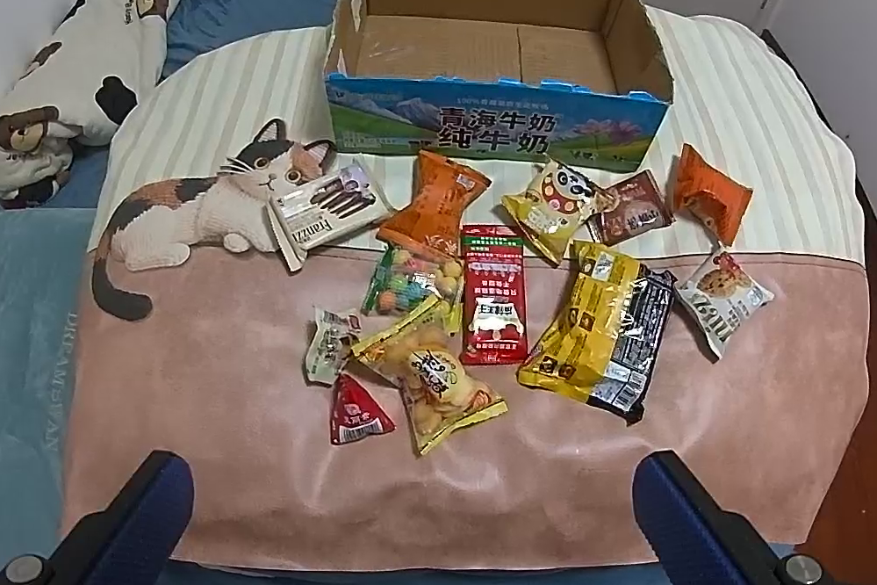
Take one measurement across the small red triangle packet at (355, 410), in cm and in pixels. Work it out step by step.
Actual size ≈ 6.3 cm
Edges: (345, 373), (364, 439)
Size in pixels = sqrt((364 - 345)^2 + (439 - 373)^2) = 69 px
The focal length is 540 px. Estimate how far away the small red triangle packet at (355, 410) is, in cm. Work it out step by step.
Depth = focal length * actual size / size in pixels = 540 * 6.3 / 69 = 49.3 cm
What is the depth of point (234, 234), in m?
0.534
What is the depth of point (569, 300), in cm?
52.2
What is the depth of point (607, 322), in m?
0.498
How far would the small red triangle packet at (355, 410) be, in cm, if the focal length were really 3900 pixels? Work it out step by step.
Depth = focal length * actual size / size in pixels = 3900 * 6.3 / 69 = 356.1 cm
